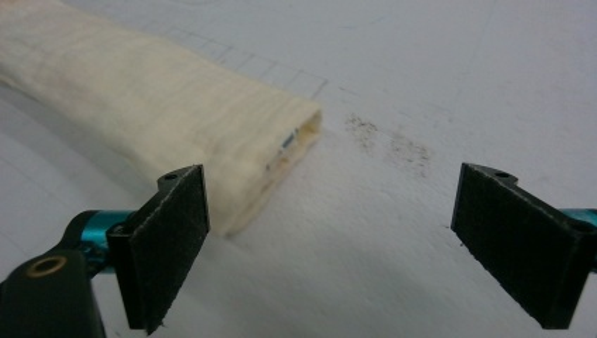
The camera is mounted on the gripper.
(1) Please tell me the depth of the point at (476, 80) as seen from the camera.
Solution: 19.1 centimetres
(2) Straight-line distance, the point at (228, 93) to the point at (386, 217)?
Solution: 10.2 centimetres
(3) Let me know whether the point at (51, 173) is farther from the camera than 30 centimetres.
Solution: nope
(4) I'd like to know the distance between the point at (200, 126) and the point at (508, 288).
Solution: 13.5 centimetres
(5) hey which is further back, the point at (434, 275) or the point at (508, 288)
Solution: the point at (434, 275)
